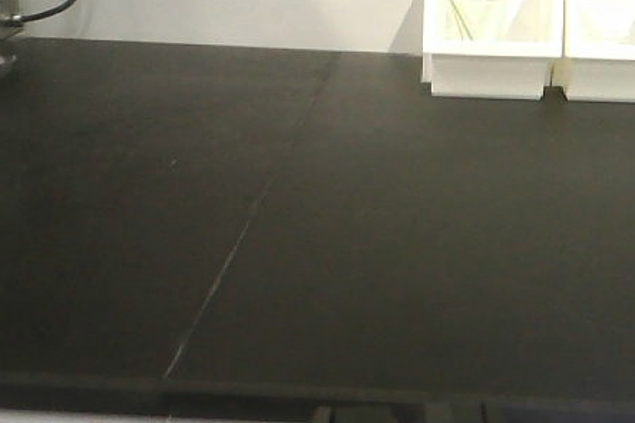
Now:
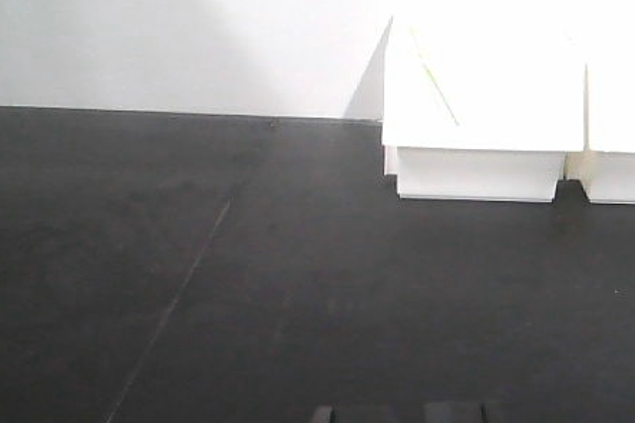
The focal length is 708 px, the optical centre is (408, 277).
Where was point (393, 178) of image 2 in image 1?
[428, 84]
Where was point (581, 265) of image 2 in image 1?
[555, 129]
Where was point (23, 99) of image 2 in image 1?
[150, 37]
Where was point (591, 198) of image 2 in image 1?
[568, 97]
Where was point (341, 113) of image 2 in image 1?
[387, 48]
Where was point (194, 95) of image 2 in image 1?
[277, 34]
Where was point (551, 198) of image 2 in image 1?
[539, 97]
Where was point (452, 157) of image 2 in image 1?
[470, 63]
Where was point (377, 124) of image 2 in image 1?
[413, 54]
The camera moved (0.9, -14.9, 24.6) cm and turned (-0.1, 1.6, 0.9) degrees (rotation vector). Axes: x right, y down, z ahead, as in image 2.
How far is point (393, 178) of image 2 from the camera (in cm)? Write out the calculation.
Same point in image 1: (428, 84)
Lens distortion: small
Corrected for the turn = (428, 84) rotated by (0.1, -1.6, -0.9) degrees = (405, 83)
Disparity in y = 83 − 178 = -95 px
Pixels from centre = 83 − 277 = -194 px
Depth = (focal length × move down − pixels from centre × move ahead) ÷ disparity = (708 × (-14.9) − (-194) × 24.6) ÷ (-95) = (-10549.2 − (-4772.4)) ÷ (-95) = -5776.8 ÷ (-95) = 60.8 cm
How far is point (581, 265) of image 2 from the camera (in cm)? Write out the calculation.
Same point in image 1: (555, 129)
Lens distortion: small
Corrected for the turn = (555, 129) rotated by (0.1, -1.6, -0.9) degrees = (532, 126)
Disparity in y = 126 − 265 = -139 px
Pixels from centre = 126 − 277 = -151 px
Depth = (focal length × move down − pixels from centre × move ahead) ÷ disparity = (708 × (-14.9) − (-151) × 24.6) ÷ (-139) = (-10549.2 − (-3714.6)) ÷ (-139) = -6834.6 ÷ (-139) = 49.2 cm
